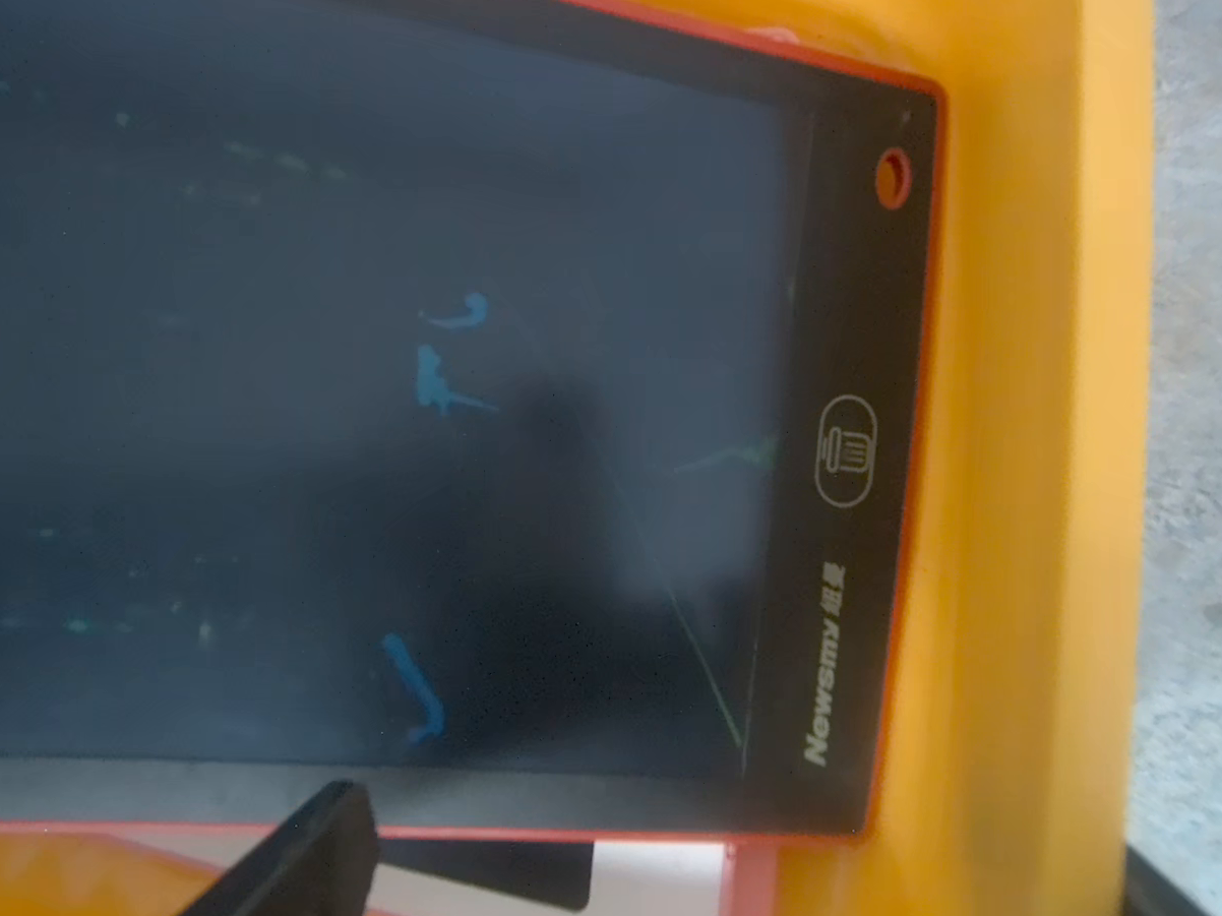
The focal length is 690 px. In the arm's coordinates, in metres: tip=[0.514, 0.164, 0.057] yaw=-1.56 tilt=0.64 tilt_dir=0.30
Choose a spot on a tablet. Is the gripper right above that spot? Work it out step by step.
Tablet: at (347, 297)
Spot straight below the gripper: (735, 775)
Gap right in the image ~ -0.059 m
Gap up in the image ~ 0.073 m
Image right, in the arm's axes = (cos(yaw), sin(yaw)) = (cos(-1.56), sin(-1.56)) = (0.011, -1.000)
Image up, in the arm's axes = (-sin(yaw), cos(yaw)) = (1.000, 0.011)
Move = gap right * image right + gap up * image up = -0.059 * (0.011, -1.000) + 0.073 * (1.000, 0.011) = (0.072, 0.060) m
New position = tip + move = (0.514, 0.164) + (0.072, 0.060) = (0.586, 0.224) m
Length of the move = sqrt(0.072**2 + 0.060**2) = 0.094 m
Lined up (within 0.02 m)? 0.094 >= 0.02, so no
